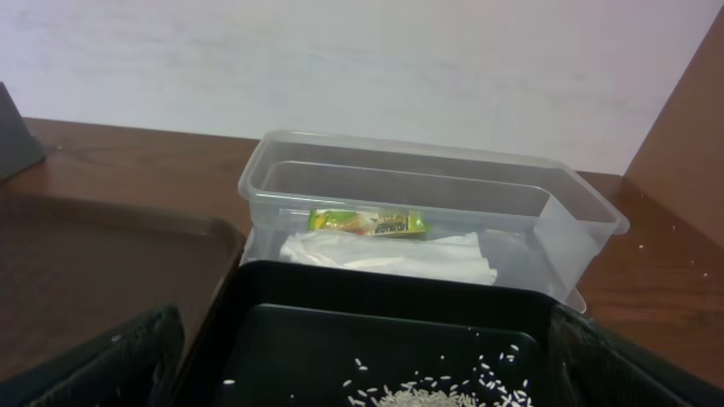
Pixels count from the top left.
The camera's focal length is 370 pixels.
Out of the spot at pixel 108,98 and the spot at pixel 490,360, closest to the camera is the spot at pixel 490,360.
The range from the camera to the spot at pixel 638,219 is 53.2 cm.
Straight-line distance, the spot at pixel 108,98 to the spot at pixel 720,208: 89.9 cm.
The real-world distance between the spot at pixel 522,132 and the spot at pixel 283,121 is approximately 39.8 cm.
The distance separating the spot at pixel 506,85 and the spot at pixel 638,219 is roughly 27.8 cm.
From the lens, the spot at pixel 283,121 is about 59.0 cm away.
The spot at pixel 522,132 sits 61.8 cm from the camera.
